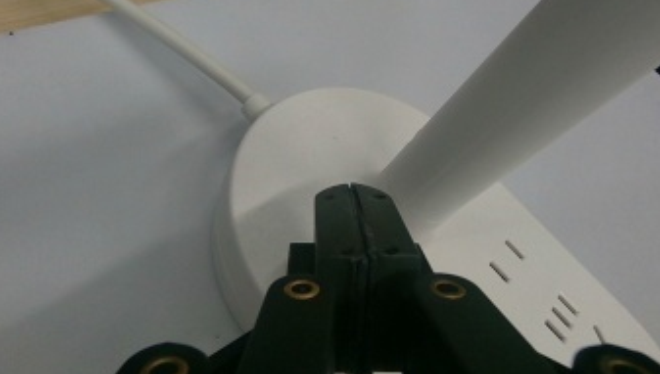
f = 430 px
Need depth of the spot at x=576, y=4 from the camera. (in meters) Approximately 0.071 meters
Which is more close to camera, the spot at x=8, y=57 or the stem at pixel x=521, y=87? The stem at pixel x=521, y=87
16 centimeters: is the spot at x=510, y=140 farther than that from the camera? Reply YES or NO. NO
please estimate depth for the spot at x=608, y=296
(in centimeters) Approximately 15.2 centimeters
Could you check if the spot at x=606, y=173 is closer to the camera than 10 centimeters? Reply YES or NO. NO
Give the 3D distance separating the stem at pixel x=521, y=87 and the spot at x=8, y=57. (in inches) Approximately 6.2 inches
